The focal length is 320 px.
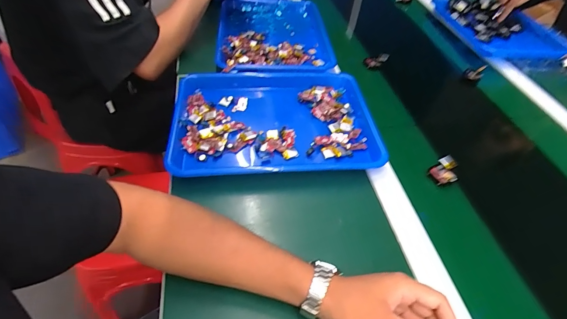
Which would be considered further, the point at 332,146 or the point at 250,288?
the point at 332,146

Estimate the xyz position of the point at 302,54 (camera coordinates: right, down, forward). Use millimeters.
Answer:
(42, -231, 698)

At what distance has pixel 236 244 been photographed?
1.109 feet

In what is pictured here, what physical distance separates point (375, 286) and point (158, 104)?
675mm

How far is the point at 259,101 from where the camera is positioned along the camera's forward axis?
2.029 ft

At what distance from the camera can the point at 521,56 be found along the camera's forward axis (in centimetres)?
75.4

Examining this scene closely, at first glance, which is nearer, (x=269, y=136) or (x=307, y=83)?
(x=269, y=136)

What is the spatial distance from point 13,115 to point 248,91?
1.155m

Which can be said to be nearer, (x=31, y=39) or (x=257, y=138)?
(x=257, y=138)

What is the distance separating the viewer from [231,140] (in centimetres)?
51.2

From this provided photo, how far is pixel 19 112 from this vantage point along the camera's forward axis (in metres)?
1.247

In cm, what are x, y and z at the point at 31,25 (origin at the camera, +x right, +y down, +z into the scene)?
(-44.2, -23.5, 56.3)

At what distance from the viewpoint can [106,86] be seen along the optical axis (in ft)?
2.139

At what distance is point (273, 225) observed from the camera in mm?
432

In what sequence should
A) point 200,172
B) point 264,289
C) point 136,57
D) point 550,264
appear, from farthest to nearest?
point 550,264 > point 136,57 > point 200,172 > point 264,289

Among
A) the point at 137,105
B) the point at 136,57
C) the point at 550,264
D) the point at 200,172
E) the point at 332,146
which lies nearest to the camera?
the point at 200,172

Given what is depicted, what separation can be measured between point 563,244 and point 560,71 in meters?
0.634

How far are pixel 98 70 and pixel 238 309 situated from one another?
0.523 m

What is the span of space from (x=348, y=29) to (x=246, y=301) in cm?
139.9

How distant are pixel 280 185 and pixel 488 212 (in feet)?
3.524

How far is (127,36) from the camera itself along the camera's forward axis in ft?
1.874

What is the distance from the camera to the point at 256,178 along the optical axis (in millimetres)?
474

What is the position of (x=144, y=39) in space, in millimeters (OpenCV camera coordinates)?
(-253, -219, 581)
